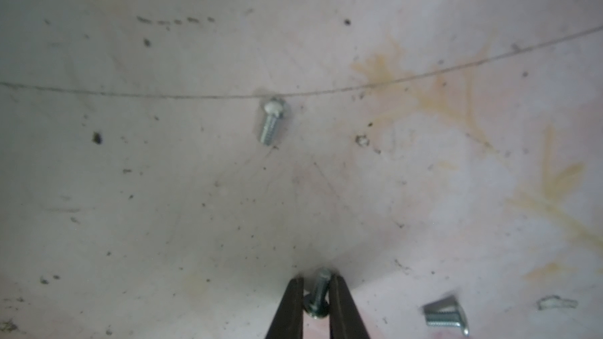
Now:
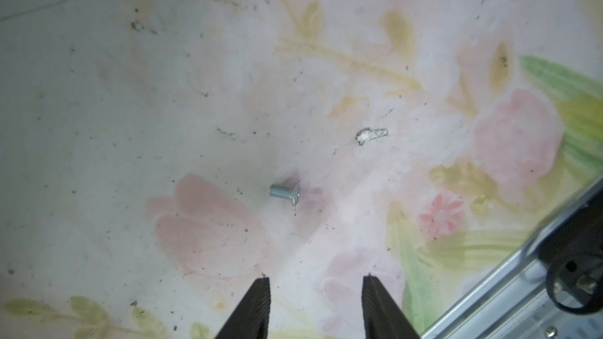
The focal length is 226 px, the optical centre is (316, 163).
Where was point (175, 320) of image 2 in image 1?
out of view
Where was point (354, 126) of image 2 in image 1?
[544, 291]
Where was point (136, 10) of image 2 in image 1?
[370, 125]
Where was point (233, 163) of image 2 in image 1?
[393, 295]
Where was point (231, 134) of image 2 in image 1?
[407, 268]
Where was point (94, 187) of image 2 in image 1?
[232, 283]
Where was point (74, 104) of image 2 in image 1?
[250, 201]
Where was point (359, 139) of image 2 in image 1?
[542, 304]
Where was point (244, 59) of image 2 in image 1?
[464, 201]
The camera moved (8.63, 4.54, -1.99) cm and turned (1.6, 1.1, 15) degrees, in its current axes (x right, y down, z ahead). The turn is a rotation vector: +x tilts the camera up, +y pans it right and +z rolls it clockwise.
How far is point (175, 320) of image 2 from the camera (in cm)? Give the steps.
In image 1: out of view, so can't triangulate
Depth: about 14.1 cm
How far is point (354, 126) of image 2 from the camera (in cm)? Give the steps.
In image 1: (544, 291)
Lens distortion: small, but non-square pixels can throw off triangulation
Depth: about 11.7 cm
